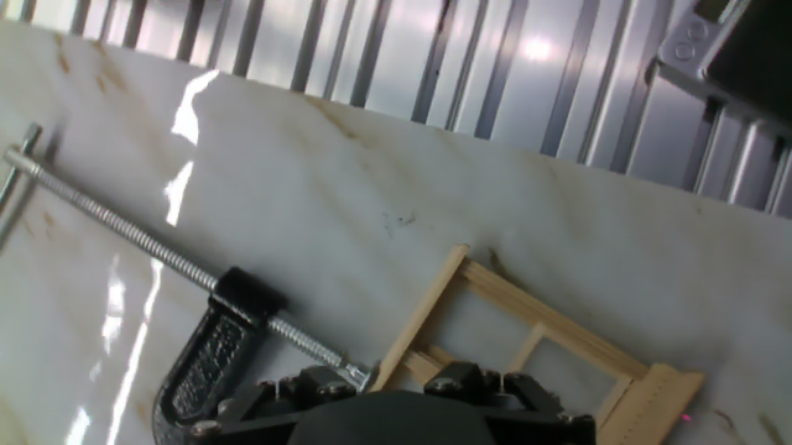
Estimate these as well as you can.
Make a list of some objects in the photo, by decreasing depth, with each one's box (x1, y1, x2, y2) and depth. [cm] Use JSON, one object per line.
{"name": "wooden frame", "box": [372, 246, 704, 445], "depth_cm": 30.3}
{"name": "digital scale", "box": [660, 0, 792, 140], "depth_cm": 30.1}

